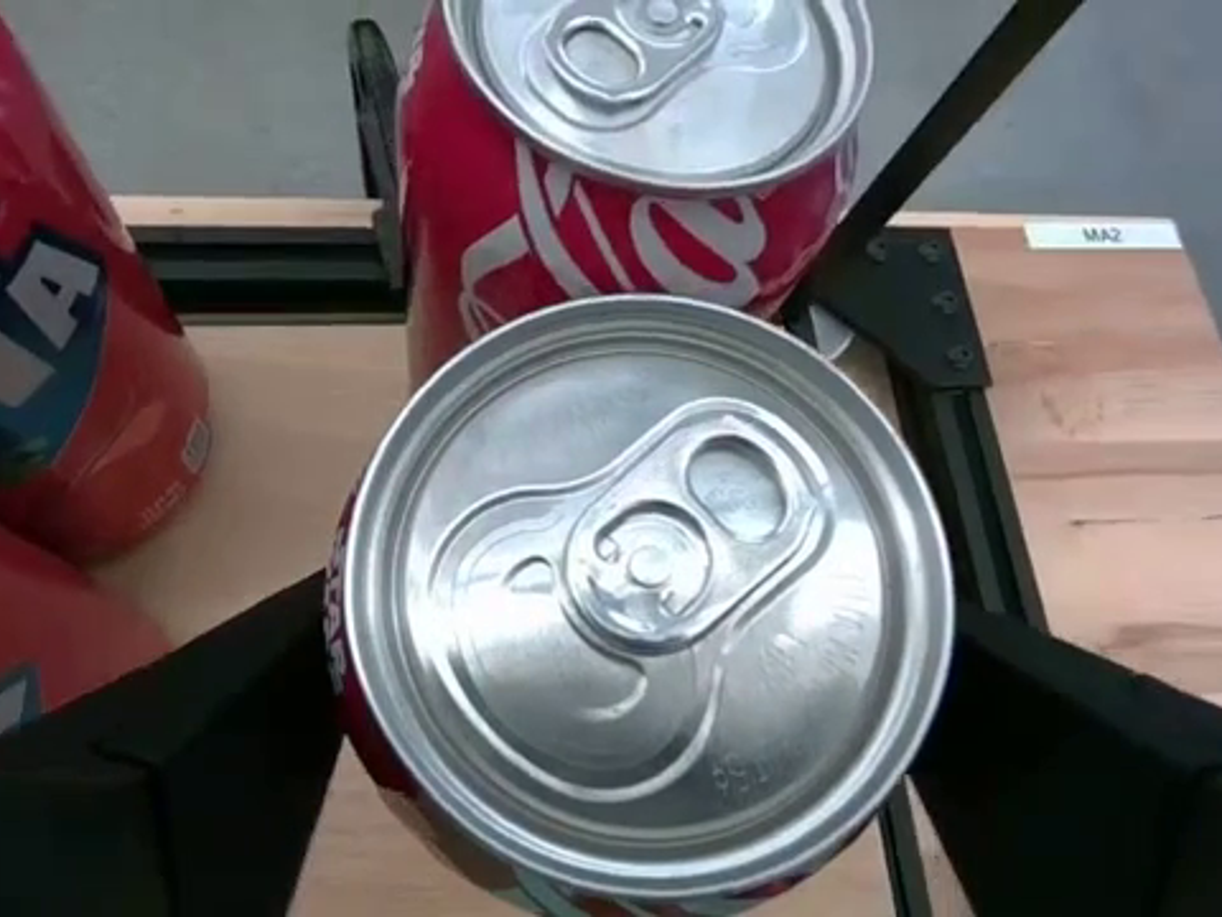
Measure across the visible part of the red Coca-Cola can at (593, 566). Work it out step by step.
True span ~ 5.3 cm
Opposite edges: (385, 436), (910, 763)
Span in the image = sqrt((910 - 385)**2 + (763 - 436)**2) = 619 px
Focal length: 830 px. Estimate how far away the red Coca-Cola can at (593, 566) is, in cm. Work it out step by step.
Depth = focal length * true span / span in the image = 830 * 5.3 / 619 = 7.1 cm
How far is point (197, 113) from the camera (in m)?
1.26
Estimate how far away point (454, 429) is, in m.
0.08
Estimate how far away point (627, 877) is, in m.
0.06
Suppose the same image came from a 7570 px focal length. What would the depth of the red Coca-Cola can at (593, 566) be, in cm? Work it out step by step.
Depth = focal length * true span / span in the image = 7570 * 5.3 / 619 = 64.8 cm
